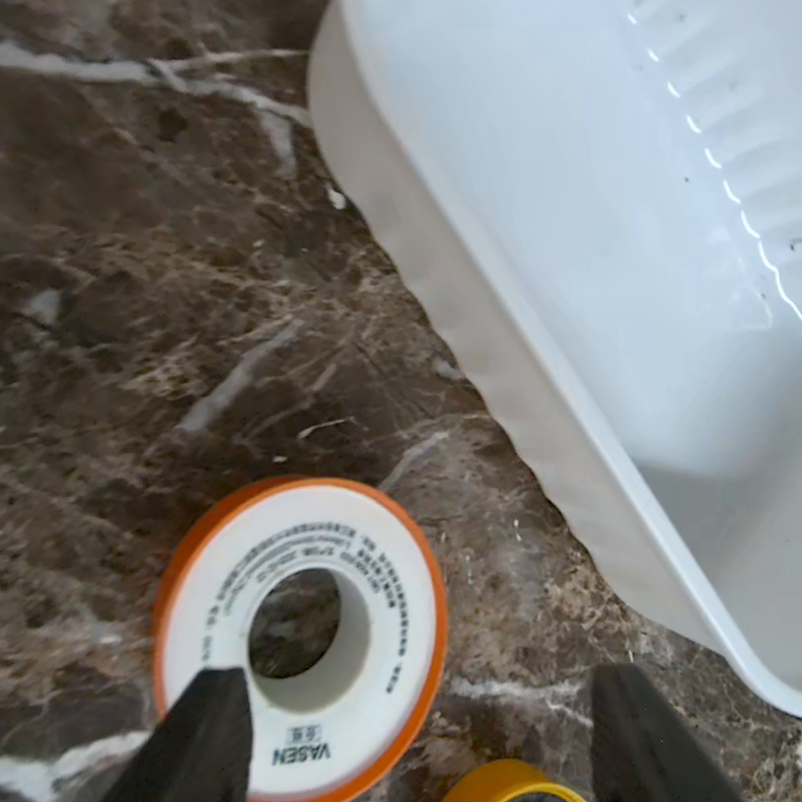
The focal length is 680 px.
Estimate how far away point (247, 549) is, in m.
0.16
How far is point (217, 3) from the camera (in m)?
0.20
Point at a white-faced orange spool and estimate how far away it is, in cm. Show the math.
Pixel: (339, 716)
Edge pixels: (202, 519), (402, 750)
Size in the image = sqrt((402 - 202)^2 + (750 - 519)^2) = 306 px
True size: about 7.4 cm
Distance = focal length * true size / size in the image = 680 * 7.4 / 306 = 16.4 cm
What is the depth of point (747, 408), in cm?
26.7
